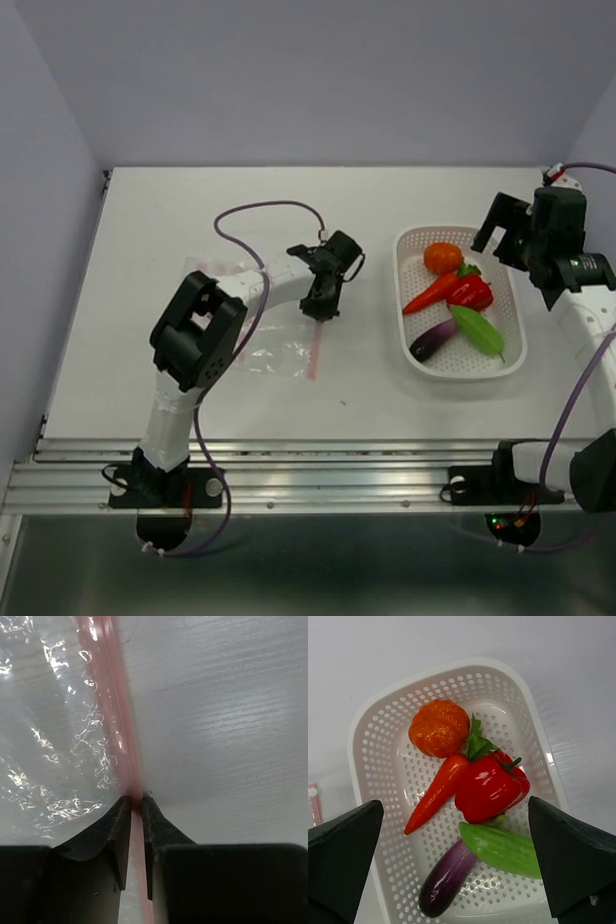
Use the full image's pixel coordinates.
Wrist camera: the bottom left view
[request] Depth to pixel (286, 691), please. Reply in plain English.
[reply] That's 122 mm.
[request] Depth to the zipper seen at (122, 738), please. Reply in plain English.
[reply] That's 131 mm.
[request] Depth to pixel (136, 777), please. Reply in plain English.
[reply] That's 142 mm.
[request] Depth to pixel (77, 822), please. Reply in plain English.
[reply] That's 156 mm.
